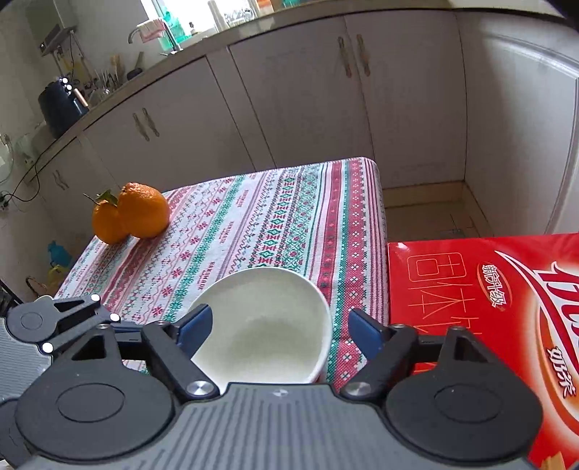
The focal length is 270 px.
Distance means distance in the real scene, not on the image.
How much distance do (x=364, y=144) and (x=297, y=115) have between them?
258 millimetres

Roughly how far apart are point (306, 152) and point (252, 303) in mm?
850

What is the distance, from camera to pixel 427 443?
33 millimetres

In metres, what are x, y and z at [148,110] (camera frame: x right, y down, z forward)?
(-0.522, -0.549, 0.877)

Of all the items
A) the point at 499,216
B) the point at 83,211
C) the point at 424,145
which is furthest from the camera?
the point at 83,211

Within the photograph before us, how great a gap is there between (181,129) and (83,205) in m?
0.936

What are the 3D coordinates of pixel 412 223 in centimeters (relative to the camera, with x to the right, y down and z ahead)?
(51.1, -9.4, 95.3)

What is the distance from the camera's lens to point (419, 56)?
599 millimetres

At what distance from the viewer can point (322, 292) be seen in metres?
0.234

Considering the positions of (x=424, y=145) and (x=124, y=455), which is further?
(x=424, y=145)

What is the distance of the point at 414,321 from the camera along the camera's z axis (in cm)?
19.3

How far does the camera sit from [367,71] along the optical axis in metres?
0.686

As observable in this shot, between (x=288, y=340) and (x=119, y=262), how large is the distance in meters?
0.338

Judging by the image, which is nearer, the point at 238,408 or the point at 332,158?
the point at 238,408

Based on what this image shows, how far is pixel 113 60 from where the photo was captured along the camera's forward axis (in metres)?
1.052

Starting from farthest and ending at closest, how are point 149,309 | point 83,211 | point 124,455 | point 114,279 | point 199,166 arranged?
point 83,211
point 199,166
point 114,279
point 149,309
point 124,455

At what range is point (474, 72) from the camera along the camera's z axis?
519mm

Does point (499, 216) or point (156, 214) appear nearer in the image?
point (156, 214)

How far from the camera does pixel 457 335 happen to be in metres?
0.078

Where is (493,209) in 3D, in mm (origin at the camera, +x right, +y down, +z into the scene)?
(684, -125, 663)

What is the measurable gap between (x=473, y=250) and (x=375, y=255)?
4.09 inches

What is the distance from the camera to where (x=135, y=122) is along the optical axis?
3.019ft

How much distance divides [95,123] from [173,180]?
19.63 inches
